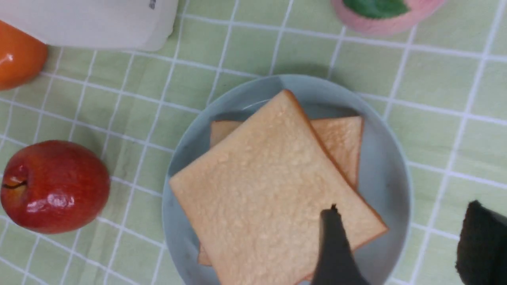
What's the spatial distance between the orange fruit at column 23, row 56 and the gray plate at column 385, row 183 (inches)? 14.1in
